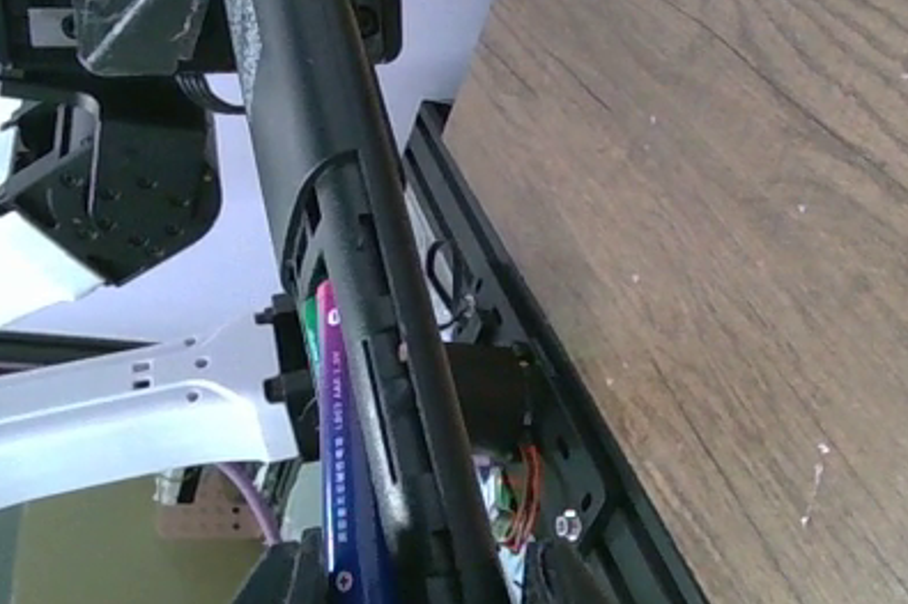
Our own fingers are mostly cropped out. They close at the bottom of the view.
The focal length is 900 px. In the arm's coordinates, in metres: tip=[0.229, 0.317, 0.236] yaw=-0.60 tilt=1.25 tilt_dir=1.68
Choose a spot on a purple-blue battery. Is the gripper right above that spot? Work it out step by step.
Purple-blue battery: pixel (357, 561)
Spot straight below the gripper: (463, 592)
Error right in the picture ≈ -0.001 m
Error up in the picture ≈ 0.003 m
Picture right, in the arm's axes = (cos(yaw), sin(yaw)) = (cos(-0.60), sin(-0.60)) = (0.825, -0.565)
Picture up, in the arm's axes = (-sin(yaw), cos(yaw)) = (0.565, 0.825)
Move = error right × picture right + error up × picture up = -0.001 × (0.825, -0.565) + 0.003 × (0.565, 0.825) = (0.001, 0.003) m
Goal = tip + move = (0.229, 0.317) + (0.001, 0.003) = (0.230, 0.320) m
Length of the move = √(0.001² + 0.003²) = 0.003 m
Lined up (within 0.02 m)? 0.003 < 0.02, so yes
